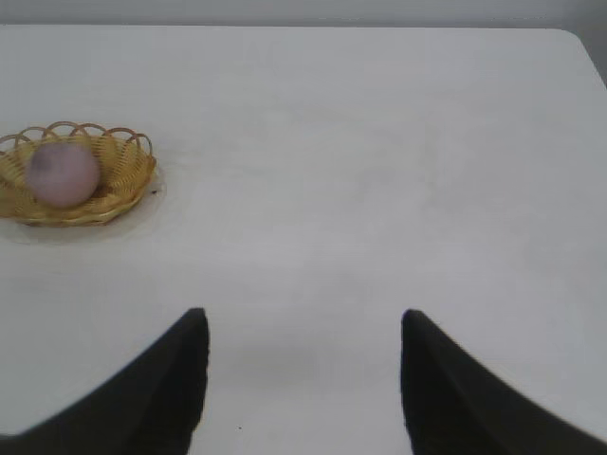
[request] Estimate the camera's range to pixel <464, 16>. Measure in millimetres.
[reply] 658 mm
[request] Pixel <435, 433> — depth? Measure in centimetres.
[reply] 9.6 cm
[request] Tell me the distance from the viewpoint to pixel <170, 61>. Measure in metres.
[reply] 0.602 m
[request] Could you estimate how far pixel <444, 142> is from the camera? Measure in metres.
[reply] 0.487 m
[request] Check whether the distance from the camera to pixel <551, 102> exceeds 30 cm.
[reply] yes
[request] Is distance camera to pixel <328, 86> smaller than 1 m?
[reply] yes
